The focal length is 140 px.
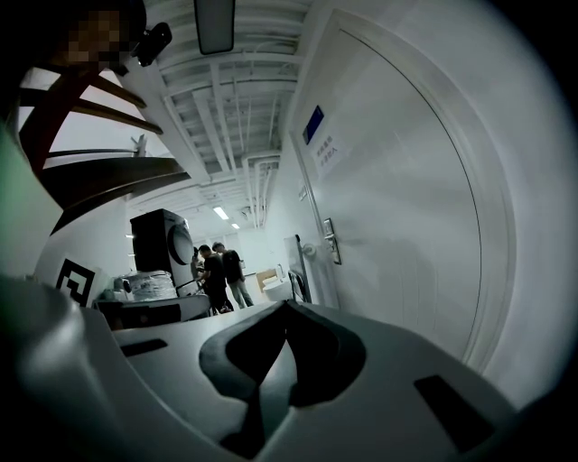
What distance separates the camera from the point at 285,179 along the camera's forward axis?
171.5 centimetres

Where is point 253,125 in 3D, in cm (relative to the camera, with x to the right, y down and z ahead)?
(-43.0, -135.7, 145.2)

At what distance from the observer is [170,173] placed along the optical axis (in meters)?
1.160

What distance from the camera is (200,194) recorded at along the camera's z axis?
8.902 ft

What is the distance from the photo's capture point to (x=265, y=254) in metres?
4.901

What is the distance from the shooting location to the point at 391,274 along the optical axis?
50.2cm

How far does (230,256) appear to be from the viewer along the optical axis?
2.541 metres

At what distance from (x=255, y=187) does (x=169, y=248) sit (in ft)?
5.912

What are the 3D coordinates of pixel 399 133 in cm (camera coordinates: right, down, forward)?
(38.8, -34.3, 32.7)

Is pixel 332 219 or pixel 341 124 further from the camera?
pixel 332 219

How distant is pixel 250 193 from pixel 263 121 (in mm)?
1457

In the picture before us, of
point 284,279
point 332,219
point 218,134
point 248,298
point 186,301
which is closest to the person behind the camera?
point 186,301

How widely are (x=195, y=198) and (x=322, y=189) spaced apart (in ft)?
9.032

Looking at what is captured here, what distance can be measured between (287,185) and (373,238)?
53.39 inches

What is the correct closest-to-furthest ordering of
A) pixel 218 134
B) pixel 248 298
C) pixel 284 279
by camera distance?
1. pixel 218 134
2. pixel 248 298
3. pixel 284 279

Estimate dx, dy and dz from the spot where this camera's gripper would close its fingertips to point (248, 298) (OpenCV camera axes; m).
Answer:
(-0.737, 1.233, 2.343)

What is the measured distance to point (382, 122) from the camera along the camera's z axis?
14.43 inches

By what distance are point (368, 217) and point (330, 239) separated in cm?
37.0

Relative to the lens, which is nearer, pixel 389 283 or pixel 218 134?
pixel 389 283

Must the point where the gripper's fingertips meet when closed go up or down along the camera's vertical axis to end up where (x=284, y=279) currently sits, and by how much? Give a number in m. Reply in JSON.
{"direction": "down", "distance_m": 1.038}

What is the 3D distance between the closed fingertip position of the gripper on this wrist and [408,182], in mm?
543

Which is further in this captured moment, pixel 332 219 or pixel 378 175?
pixel 332 219

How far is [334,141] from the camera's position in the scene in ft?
2.136

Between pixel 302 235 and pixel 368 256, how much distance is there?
3.339 feet

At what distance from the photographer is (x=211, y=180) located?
6.504 ft

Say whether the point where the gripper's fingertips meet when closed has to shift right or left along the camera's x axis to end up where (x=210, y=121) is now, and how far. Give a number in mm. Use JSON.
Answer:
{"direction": "left", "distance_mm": 697}

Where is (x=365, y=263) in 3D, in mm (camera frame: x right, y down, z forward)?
(415, 169, 656)
